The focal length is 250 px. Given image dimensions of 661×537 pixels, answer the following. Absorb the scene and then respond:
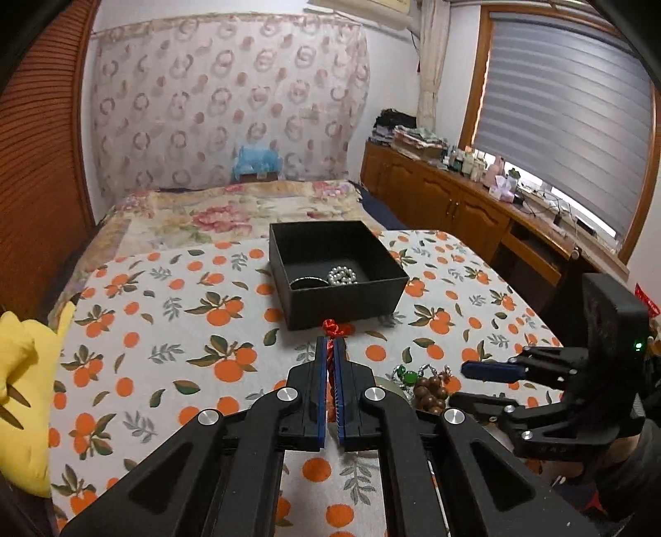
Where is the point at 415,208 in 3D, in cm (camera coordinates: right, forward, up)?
(61.6, 171.5, 52.6)

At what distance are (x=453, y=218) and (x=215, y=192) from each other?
1403mm

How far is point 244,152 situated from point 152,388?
203.3 cm

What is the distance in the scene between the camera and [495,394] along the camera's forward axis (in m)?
0.219

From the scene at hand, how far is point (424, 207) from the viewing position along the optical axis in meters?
1.630

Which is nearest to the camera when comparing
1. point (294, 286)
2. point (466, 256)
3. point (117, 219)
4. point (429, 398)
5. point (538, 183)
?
point (429, 398)

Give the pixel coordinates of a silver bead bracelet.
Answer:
(342, 276)

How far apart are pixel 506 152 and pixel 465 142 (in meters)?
0.372

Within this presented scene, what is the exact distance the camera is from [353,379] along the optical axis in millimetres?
91

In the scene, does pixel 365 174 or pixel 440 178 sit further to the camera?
pixel 365 174

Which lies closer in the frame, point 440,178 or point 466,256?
point 466,256

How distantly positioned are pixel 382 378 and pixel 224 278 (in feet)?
0.719

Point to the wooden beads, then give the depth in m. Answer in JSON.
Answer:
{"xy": [430, 395], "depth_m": 0.192}

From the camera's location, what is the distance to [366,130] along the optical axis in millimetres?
2025

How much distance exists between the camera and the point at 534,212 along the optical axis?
1.176 metres

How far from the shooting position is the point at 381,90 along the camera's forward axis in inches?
69.98

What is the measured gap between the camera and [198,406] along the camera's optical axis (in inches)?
6.86

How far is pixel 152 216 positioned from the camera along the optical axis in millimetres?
951

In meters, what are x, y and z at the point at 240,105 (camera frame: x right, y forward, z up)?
(-0.690, 1.514, 1.347)
